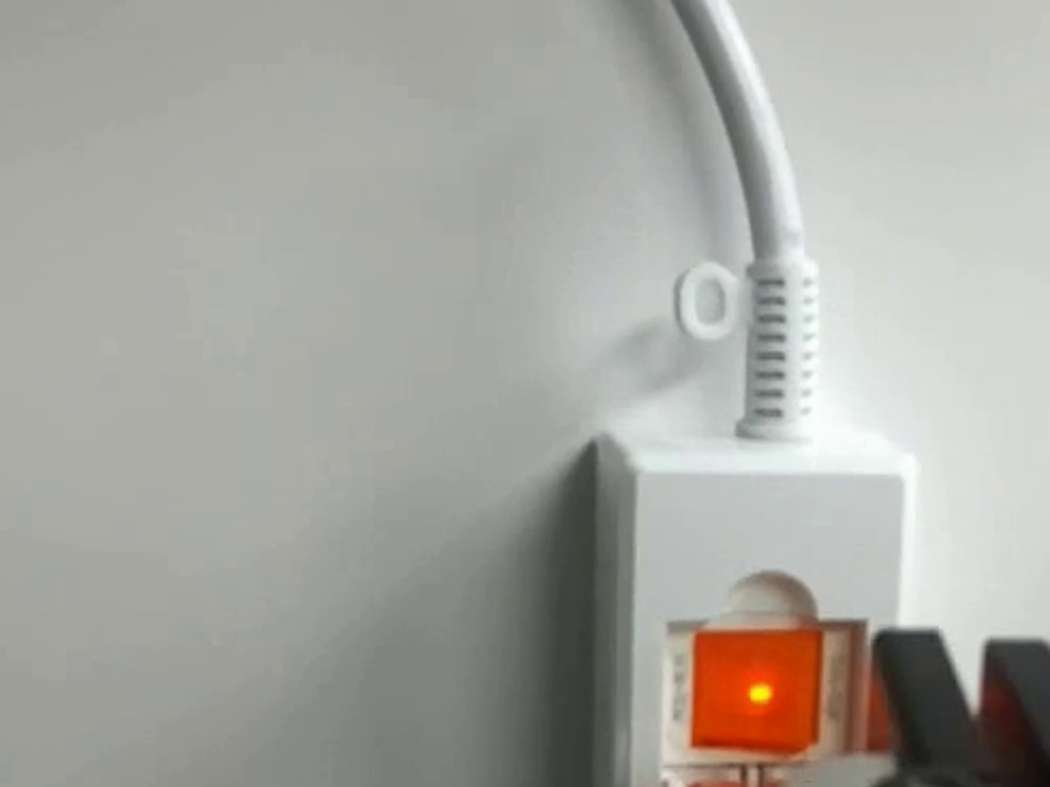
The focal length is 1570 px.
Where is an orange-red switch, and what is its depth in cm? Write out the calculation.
Pixel: (753, 664)
Edges: (691, 691), (820, 691)
Apparent size = 820 - 691 = 129 px
Actual size ≈ 2.0 cm
Distance = focal length × actual size / apparent size = 1570 × 2.0 / 129 = 24.3 cm
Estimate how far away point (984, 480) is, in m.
0.288
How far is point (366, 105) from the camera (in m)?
0.256
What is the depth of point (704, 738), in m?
0.247
